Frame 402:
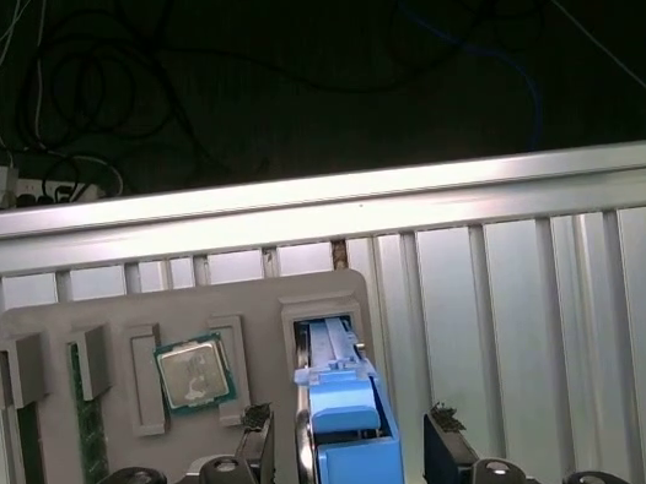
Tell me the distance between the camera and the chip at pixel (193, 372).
About 0.255m.
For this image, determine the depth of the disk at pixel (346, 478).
I'd estimate 0.120m.
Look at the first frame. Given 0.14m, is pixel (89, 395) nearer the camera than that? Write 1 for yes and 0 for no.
0
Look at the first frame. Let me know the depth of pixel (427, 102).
Pixel (427, 102) sits about 1.087m away.
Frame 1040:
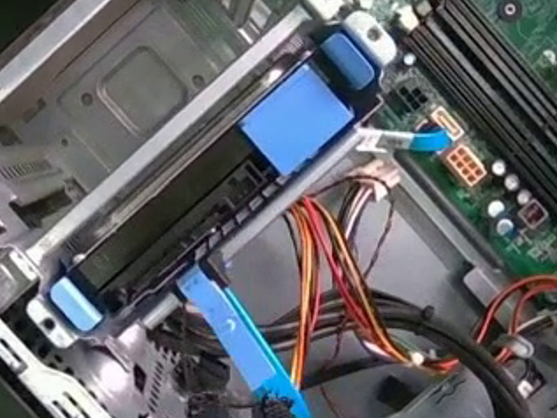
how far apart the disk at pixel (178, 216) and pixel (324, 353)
Straight line: 0.188m.
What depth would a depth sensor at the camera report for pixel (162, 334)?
The camera is 0.305m from pixel (162, 334).
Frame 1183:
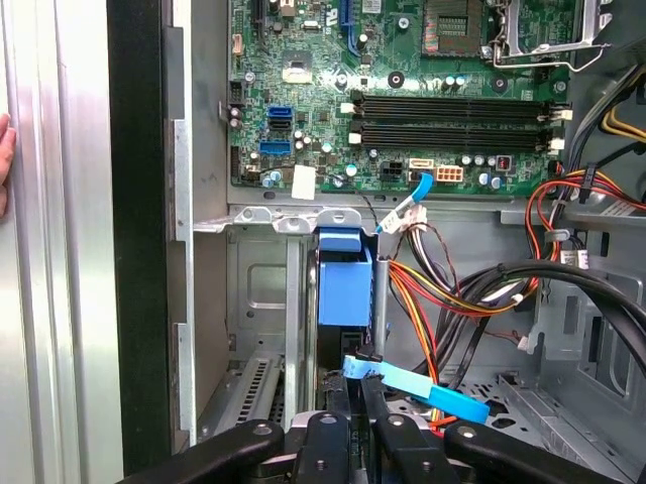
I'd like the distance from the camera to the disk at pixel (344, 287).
I'd estimate 0.164m.
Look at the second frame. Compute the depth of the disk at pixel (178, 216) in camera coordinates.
I'd estimate 0.205m.
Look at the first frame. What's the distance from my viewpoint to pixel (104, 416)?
I'd say 0.265m.
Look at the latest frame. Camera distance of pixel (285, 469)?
Close to 0.100m.
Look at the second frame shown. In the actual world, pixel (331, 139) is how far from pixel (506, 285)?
Roughly 0.201m in a straight line.
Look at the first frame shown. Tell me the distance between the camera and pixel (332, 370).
Depth: 0.142m.
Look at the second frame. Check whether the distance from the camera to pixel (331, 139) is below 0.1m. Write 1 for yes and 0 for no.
0
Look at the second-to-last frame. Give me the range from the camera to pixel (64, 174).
That's 0.330m.
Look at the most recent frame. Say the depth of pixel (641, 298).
Depth: 0.219m.
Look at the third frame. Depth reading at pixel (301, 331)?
0.174m from the camera.
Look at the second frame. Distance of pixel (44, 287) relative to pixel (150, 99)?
The distance is about 0.170m.
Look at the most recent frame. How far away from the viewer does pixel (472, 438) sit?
It's roughly 0.103m from the lens.
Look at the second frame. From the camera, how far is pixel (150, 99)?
The depth is 0.350m.
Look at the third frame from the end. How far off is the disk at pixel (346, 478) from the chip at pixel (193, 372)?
roughly 0.154m
